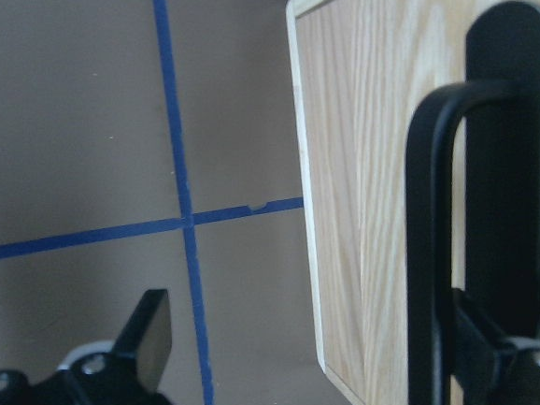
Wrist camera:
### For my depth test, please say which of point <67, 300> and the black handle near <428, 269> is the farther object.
point <67, 300>

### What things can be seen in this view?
A wood-grain panel with a black handle, a grey surface with blue lines, and parts of the gripper.

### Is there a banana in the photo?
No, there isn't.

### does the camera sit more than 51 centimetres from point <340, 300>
no

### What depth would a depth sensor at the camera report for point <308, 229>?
39.6 centimetres

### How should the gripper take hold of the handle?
Close the jaws around its long bar.

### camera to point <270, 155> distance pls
37.3 centimetres

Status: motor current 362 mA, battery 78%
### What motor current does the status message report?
The motor current is 362 mA.

